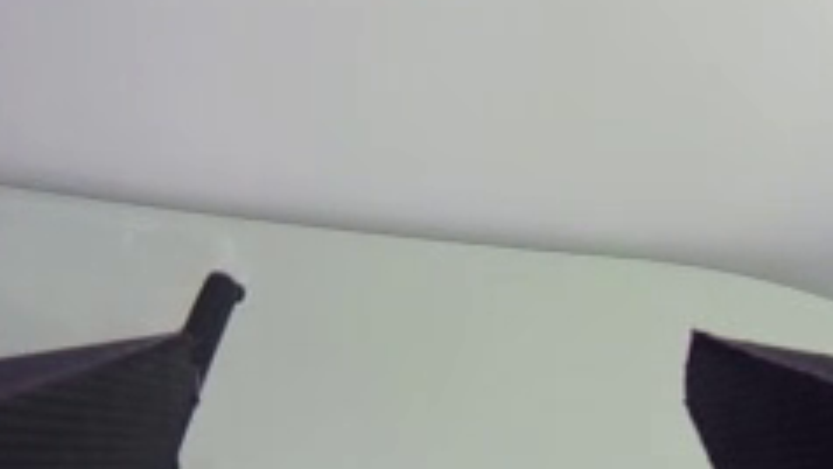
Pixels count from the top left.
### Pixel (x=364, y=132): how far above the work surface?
Its height is 10.1 centimetres.

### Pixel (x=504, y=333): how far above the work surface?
Its height is 0.0 centimetres.

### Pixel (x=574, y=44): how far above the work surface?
Its height is 20.1 centimetres.

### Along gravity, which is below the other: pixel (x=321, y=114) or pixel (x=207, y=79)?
It's pixel (x=321, y=114).

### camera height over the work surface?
It's 43.7 centimetres up.

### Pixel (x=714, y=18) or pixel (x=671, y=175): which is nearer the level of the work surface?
Pixel (x=671, y=175) is lower.

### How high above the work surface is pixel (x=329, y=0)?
It's 21.8 centimetres up.

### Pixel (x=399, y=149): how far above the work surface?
Its height is 8.7 centimetres.

